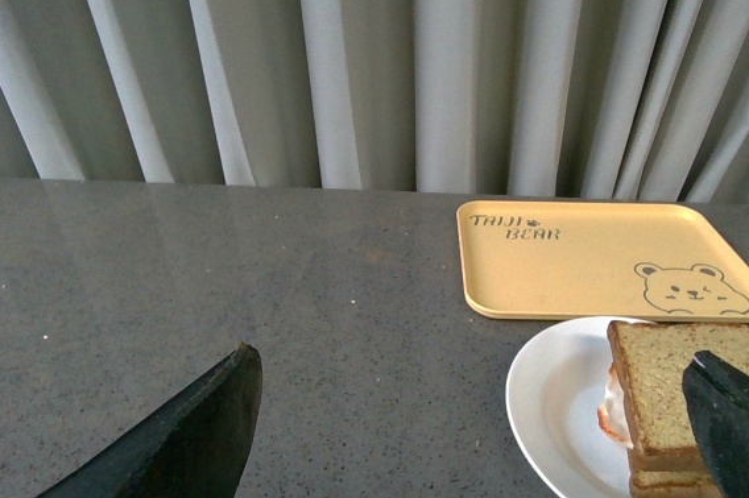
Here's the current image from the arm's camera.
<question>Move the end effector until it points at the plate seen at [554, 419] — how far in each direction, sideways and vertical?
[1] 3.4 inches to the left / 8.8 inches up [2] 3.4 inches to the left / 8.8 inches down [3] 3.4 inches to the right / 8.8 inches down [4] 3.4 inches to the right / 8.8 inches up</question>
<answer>3</answer>
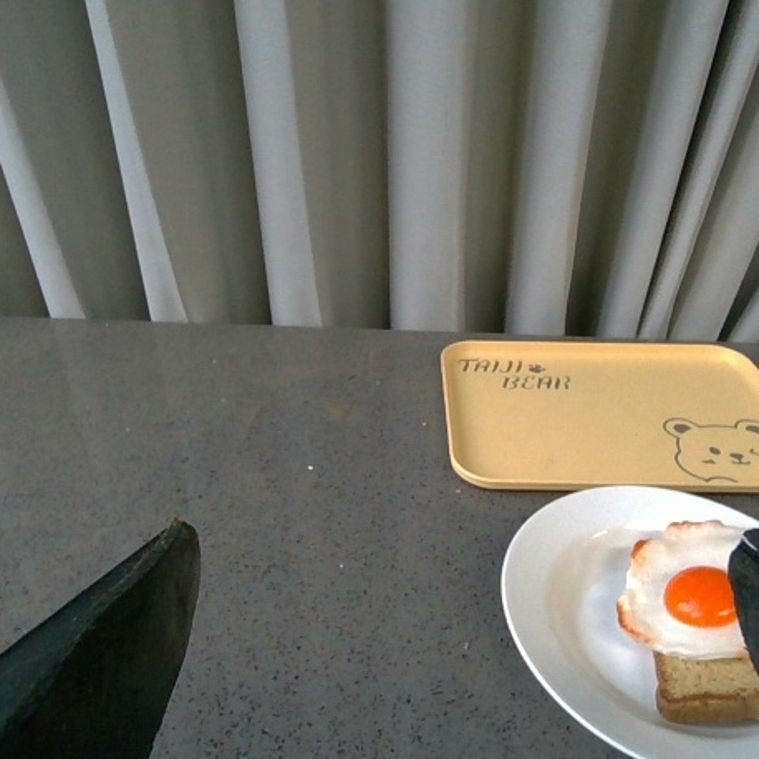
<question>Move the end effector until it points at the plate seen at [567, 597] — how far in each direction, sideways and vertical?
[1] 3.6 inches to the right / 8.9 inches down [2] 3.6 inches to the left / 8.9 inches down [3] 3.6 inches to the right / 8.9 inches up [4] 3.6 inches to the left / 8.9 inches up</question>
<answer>1</answer>
